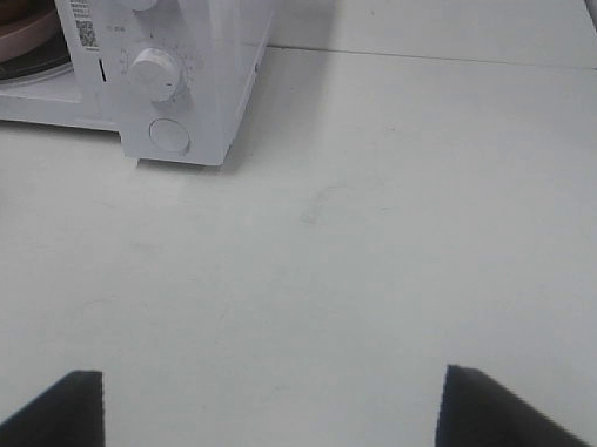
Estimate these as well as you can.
Up or down, and how much, to bring the fingers in line with the microwave seen at (189, 82) in the wrist camera picture?
a. up: 3.7 centimetres b. down: 3.7 centimetres
=> a. up: 3.7 centimetres
Lateral offset, tool tip to the microwave seen at (189, 82)?
a. left: 5.7 centimetres b. right: 5.7 centimetres
=> a. left: 5.7 centimetres
Where along the depth axis is the microwave seen at (189, 82), counting from the camera?
a. 98.0 centimetres b. 47.1 centimetres
=> b. 47.1 centimetres
